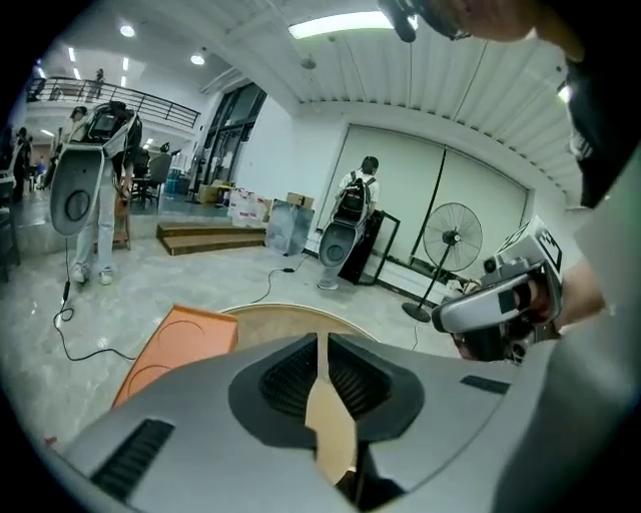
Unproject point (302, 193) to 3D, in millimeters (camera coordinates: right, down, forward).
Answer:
(-355, -1194, 2713)

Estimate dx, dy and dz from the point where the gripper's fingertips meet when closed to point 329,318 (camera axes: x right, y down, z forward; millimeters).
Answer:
(16, 155, 386)

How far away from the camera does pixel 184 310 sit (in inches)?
9.32

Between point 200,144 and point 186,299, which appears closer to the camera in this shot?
point 186,299

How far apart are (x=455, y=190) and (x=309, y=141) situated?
2684mm

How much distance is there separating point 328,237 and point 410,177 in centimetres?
186.7

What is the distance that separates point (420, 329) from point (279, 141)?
4.030 metres

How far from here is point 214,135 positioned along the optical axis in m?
4.003

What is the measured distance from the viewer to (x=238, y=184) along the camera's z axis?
129.39 inches

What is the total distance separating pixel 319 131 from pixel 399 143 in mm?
1448

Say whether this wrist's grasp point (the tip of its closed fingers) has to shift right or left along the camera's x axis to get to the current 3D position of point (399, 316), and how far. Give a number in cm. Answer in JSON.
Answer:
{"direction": "right", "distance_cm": 88.4}

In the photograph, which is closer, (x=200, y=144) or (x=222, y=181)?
(x=222, y=181)

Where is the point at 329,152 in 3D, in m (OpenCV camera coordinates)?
(0.127, -1.872, 2.396)

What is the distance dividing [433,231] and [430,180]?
109.4 cm

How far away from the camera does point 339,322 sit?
0.496 meters

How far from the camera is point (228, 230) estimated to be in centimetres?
212.0

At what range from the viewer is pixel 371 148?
224.7cm

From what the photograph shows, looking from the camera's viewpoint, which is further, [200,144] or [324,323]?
[200,144]

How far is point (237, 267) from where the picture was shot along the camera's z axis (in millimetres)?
1532

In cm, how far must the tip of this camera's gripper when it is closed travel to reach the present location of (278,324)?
40.1

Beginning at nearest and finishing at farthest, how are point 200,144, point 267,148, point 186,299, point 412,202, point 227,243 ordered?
point 186,299 → point 227,243 → point 412,202 → point 267,148 → point 200,144

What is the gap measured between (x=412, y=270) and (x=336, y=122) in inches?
114.09

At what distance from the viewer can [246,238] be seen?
2216 millimetres

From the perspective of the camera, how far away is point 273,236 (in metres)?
2.366

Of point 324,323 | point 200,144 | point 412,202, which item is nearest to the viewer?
point 324,323

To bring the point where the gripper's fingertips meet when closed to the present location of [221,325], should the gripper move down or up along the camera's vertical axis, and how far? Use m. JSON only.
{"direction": "down", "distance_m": 0.080}

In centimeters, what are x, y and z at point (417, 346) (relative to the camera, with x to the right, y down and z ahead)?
(87.0, 81.5, 113.5)
